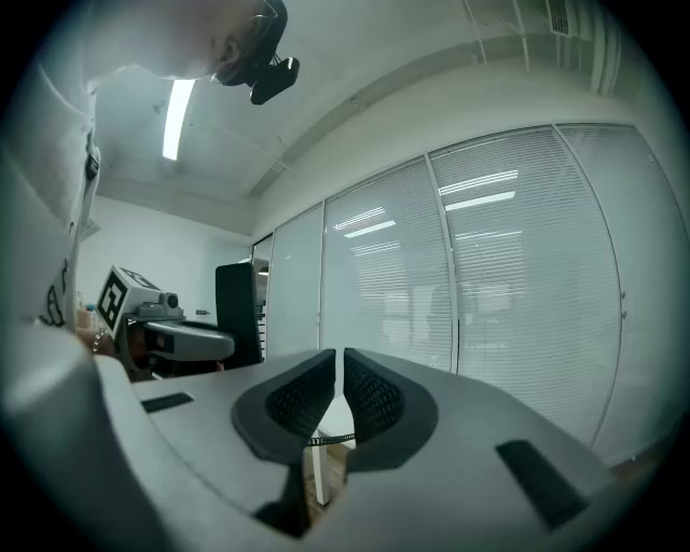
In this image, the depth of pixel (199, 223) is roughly 2.1 metres.
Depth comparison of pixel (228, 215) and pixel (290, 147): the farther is pixel (228, 215).
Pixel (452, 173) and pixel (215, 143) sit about 3.1 metres from each other.
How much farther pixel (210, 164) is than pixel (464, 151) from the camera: 1.1 metres.
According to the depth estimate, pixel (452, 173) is 0.9 metres from the camera.
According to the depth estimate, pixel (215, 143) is 1.7 metres from the camera.
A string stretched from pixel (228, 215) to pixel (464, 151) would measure 3.5 metres.
